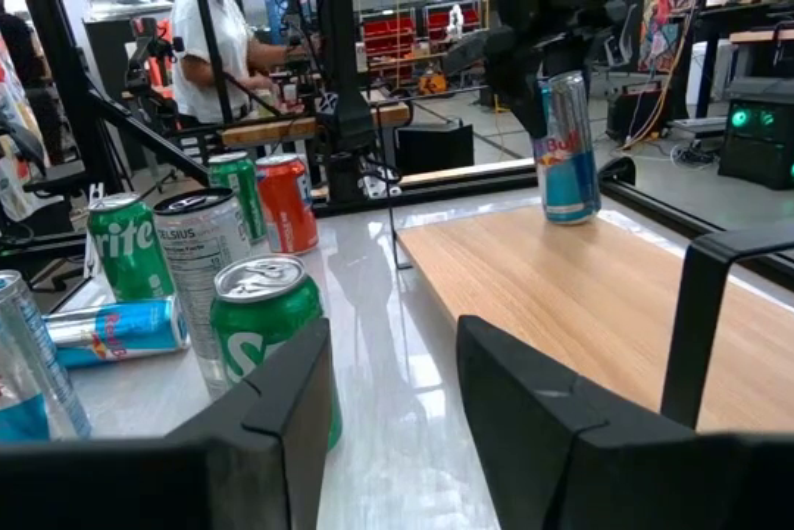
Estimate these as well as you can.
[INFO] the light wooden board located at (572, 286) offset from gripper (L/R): right: 16 centimetres
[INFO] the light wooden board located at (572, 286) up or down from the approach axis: down
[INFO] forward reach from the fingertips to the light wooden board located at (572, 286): 24 centimetres
